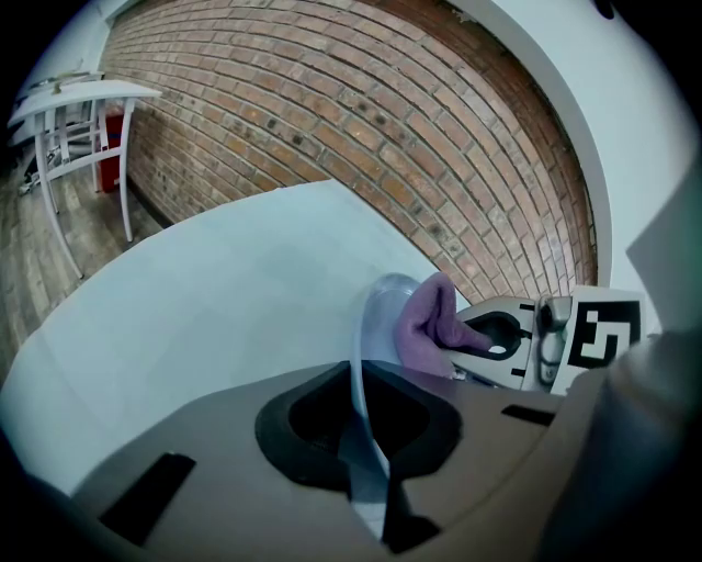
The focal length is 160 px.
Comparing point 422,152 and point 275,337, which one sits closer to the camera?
point 275,337

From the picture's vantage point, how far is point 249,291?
0.10m

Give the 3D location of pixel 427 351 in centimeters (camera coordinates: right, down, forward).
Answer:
(6.7, 6.4, 13.1)

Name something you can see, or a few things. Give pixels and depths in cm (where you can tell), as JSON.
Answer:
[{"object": "brick wall", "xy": [361, 132], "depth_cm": 35.7}, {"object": "white side table", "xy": [78, 111]}]

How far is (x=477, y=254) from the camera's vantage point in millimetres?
487

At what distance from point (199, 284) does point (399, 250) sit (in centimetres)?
36.6

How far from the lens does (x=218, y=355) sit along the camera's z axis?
7.1 cm

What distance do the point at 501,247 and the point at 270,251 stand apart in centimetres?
68.2

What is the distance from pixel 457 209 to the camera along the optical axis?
425mm

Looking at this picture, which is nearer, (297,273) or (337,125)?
(297,273)

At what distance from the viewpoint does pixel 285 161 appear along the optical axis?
16.74 inches

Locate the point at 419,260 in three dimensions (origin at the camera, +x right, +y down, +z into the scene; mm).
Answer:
(194, -53, 447)

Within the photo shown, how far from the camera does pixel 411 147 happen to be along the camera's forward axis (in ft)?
1.18

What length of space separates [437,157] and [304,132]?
378 mm

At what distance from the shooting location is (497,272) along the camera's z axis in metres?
0.51

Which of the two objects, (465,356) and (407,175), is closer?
(465,356)

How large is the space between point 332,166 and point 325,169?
0.03 meters

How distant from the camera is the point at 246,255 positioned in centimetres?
11.9
